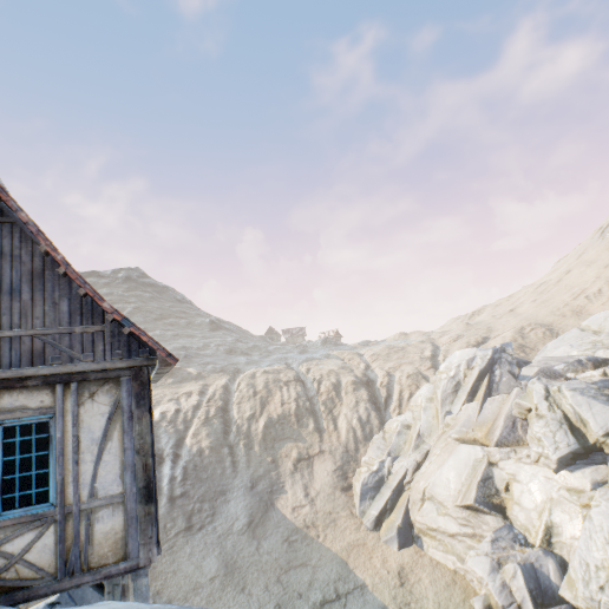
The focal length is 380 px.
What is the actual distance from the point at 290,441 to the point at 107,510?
31.1 meters

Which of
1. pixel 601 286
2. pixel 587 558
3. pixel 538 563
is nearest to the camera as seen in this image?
pixel 587 558

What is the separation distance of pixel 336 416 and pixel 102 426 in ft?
113

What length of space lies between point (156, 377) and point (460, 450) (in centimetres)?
2283

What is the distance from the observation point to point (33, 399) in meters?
5.48

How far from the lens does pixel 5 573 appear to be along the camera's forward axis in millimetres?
4904

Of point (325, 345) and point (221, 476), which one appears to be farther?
point (325, 345)

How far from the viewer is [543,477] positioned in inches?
813

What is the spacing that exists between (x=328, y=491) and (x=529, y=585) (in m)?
14.2

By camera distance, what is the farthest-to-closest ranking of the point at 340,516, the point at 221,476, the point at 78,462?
the point at 221,476
the point at 340,516
the point at 78,462

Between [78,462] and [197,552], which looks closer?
[78,462]

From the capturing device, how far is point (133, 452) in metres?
5.82

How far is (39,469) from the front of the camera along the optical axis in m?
5.32

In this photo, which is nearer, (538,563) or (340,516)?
(538,563)

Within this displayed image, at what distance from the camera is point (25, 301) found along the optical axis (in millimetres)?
5591

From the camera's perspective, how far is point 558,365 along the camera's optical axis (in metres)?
26.1

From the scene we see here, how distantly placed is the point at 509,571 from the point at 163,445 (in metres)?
27.6

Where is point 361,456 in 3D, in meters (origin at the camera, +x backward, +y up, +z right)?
(-32.39, -13.12, 4.86)

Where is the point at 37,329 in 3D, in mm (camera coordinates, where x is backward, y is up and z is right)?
(-5540, -400, -4052)

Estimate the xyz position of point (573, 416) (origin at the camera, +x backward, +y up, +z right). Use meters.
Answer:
(-21.33, -6.22, 14.75)

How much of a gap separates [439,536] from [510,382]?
11509mm

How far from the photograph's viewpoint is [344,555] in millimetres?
22405

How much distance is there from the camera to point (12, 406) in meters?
5.36
